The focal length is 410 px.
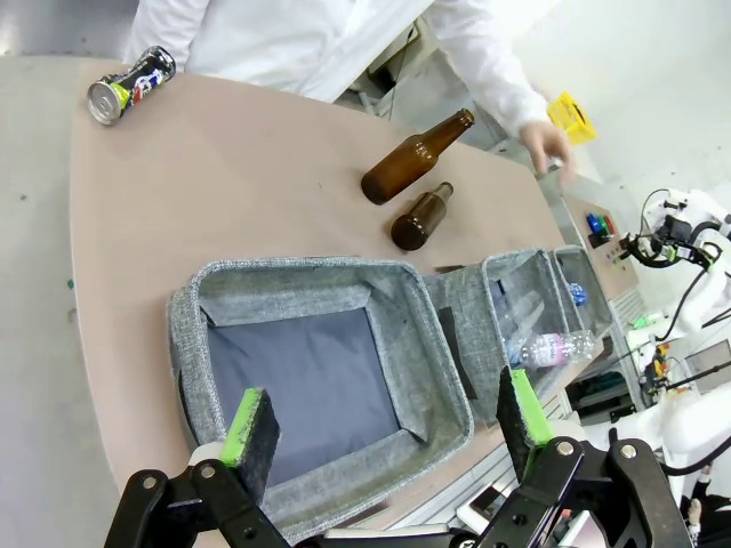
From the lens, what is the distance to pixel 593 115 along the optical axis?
2.72 m

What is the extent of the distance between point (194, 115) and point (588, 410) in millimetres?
2585

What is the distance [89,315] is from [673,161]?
3.47m

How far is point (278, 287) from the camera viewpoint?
1.355 feet

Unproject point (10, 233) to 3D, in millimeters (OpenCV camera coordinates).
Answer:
(-1093, -144, 931)

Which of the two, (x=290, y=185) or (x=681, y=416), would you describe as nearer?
(x=290, y=185)

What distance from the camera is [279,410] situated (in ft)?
1.25

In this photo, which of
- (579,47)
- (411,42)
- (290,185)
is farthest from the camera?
(411,42)

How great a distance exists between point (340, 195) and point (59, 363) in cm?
96.5

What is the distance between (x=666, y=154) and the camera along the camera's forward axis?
2.47 meters

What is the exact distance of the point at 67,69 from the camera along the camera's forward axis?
1.22 m

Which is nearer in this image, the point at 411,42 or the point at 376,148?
the point at 376,148

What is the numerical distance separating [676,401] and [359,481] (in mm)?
817

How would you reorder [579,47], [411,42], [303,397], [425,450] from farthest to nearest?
[411,42] → [579,47] → [425,450] → [303,397]

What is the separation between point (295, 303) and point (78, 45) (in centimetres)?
177.8

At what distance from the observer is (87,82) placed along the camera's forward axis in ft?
1.19

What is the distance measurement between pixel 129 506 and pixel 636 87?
346.2 cm

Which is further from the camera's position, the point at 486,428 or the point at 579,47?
the point at 579,47

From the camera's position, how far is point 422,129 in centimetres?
219.1

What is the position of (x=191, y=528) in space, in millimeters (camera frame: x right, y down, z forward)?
(-50, 71, 96)

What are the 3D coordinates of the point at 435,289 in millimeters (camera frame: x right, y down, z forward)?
(95, 12, 556)

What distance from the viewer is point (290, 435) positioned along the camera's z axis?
37.9cm

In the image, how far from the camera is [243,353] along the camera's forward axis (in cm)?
38.2
